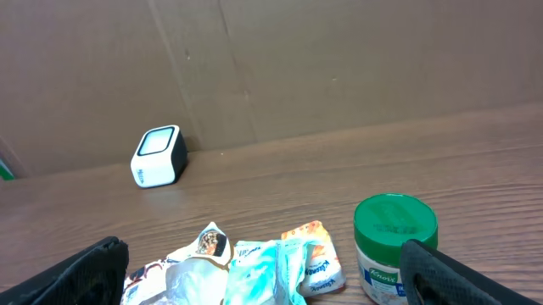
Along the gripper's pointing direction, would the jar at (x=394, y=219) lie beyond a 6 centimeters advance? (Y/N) Y
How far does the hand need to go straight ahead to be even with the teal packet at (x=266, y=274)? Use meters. 0.090 meters
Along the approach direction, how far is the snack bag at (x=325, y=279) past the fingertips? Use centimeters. 11.8 centimeters
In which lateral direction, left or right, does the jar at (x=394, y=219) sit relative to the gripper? Right
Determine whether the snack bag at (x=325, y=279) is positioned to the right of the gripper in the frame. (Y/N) Y
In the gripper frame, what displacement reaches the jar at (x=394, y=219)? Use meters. Right 0.104 meters, down 0.075 meters, forward 0.113 meters
